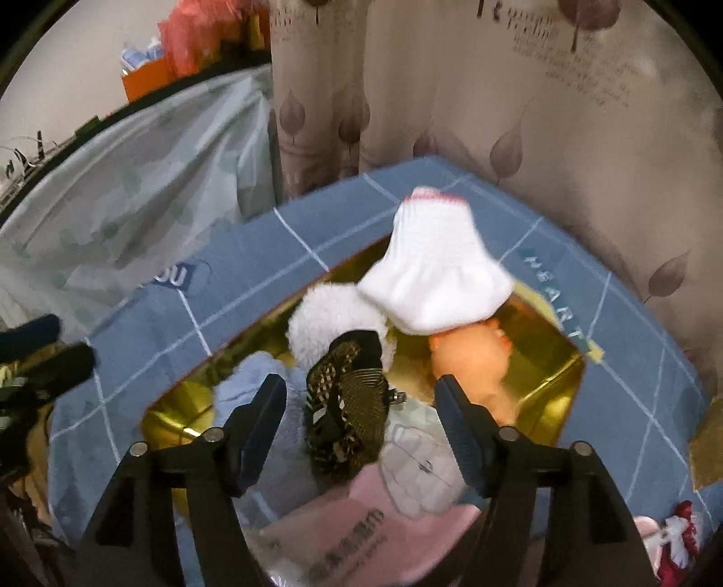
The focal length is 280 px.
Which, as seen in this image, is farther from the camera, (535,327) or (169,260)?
(169,260)

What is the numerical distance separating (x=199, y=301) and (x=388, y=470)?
21.2 centimetres

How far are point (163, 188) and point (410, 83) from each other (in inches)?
21.08

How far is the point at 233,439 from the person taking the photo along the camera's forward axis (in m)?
0.070

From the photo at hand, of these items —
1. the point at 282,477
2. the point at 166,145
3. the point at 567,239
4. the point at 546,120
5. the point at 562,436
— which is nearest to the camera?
the point at 282,477

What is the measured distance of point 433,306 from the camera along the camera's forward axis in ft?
0.528

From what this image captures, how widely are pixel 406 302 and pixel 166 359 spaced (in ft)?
0.647

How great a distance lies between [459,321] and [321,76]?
0.495m

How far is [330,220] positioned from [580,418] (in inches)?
12.08

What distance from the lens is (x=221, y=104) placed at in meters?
0.433

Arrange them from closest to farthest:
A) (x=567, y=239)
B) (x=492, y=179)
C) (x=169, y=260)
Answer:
(x=567, y=239)
(x=492, y=179)
(x=169, y=260)

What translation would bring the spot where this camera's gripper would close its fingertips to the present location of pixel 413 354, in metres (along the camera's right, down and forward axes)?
(0.037, -0.002, 0.067)

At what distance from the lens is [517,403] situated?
17.2 centimetres

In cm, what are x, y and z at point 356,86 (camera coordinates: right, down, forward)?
(-0.7, -43.8, 42.6)

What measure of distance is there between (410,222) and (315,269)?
0.112m

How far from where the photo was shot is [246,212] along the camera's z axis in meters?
0.620

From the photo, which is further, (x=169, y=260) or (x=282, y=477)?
(x=169, y=260)

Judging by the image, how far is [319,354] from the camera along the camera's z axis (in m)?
0.162

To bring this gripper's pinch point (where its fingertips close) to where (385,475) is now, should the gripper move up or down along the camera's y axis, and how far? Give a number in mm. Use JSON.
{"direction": "down", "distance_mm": 34}

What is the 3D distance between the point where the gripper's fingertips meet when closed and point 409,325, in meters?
0.051

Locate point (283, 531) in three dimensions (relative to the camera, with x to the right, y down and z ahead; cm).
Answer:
(-3.2, 9.5, 8.5)

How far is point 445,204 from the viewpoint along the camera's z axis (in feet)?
0.538

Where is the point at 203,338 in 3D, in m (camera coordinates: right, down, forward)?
(-0.131, 0.026, 0.204)

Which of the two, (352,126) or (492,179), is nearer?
(492,179)

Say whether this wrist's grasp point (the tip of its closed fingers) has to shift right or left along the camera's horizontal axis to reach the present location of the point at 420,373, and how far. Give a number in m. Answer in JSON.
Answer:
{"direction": "right", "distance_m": 0.042}

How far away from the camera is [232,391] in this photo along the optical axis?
140mm

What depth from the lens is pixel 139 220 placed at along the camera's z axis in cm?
46.4
